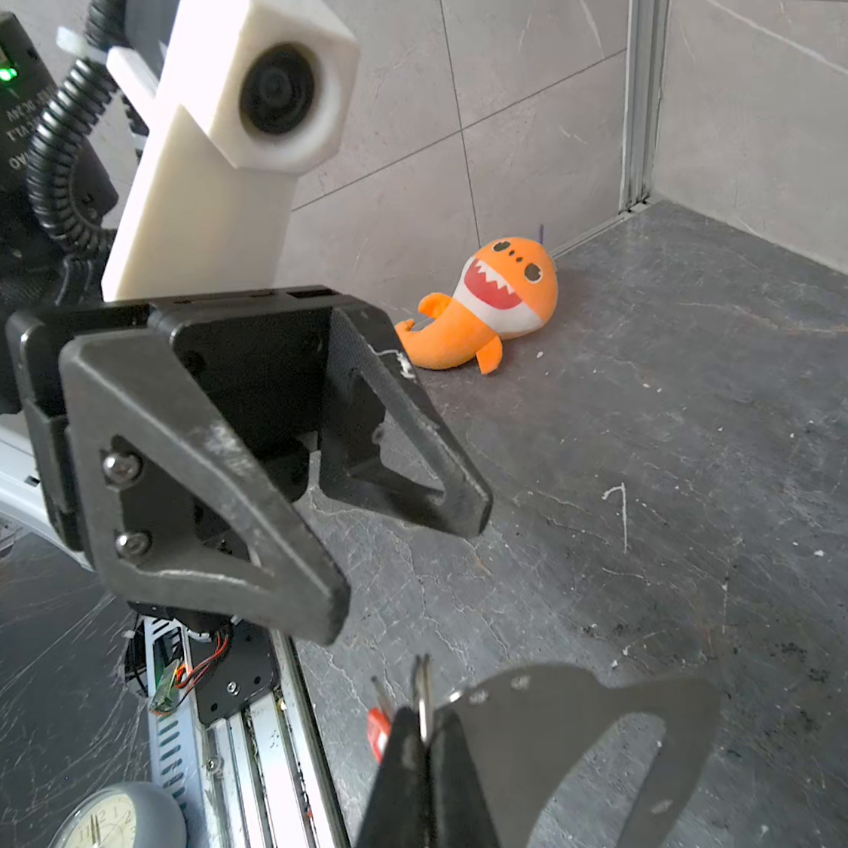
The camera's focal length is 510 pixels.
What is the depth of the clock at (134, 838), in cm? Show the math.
Real span ≈ 8.9 cm
Endpoints: (54, 838), (185, 838)
Apparent span = 185 − 54 = 131 px
Distance from the camera = focal length × real span ÷ apparent span = 510 × 8.9 ÷ 131 = 34.6 cm
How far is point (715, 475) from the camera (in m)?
0.462
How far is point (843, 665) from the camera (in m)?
0.350
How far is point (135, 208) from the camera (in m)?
0.124
